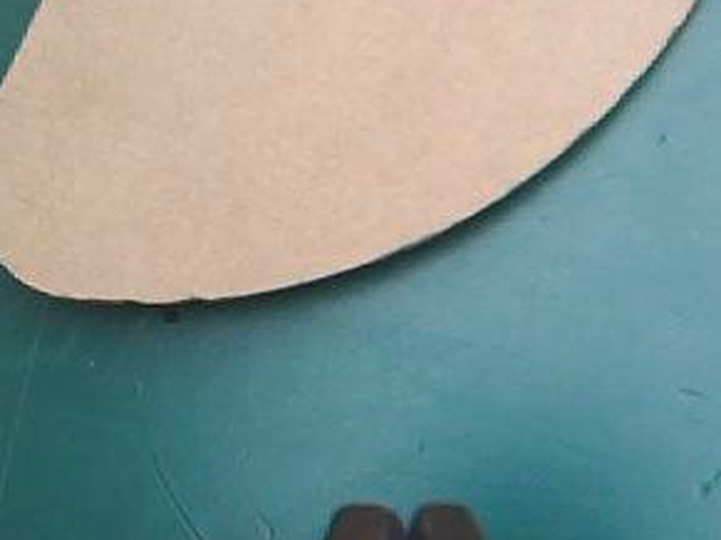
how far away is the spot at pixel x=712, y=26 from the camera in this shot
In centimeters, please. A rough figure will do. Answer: Roughly 18 centimeters from the viewpoint.
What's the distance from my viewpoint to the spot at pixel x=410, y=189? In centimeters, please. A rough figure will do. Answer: Somewhere near 18 centimeters.
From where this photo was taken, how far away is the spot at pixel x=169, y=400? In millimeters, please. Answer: Around 187 millimeters.
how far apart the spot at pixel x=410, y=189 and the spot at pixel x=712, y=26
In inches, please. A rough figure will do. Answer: Looks like 2 inches.
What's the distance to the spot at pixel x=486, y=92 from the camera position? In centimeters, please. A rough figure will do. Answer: The camera is 18 centimeters from the spot at pixel x=486, y=92.
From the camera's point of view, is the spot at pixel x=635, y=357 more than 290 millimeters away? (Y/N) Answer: N.
